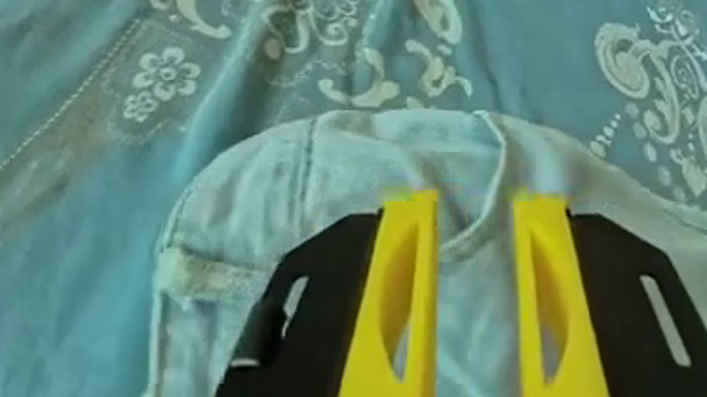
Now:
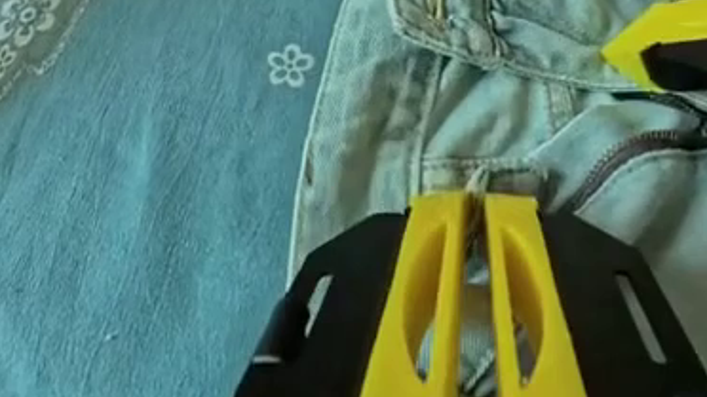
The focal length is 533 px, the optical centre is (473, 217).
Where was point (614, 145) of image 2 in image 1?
out of view
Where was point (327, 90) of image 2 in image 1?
out of view
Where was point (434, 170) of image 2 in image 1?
out of view
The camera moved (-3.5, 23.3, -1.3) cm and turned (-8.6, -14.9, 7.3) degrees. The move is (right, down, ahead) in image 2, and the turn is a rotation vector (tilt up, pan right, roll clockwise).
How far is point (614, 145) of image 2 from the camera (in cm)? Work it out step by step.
Same point in image 1: out of view, so can't triangulate
Depth by eye ≈ 28.6 cm
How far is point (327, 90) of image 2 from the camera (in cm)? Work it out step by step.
Same point in image 1: out of view, so can't triangulate
Depth by eye ≈ 26.5 cm
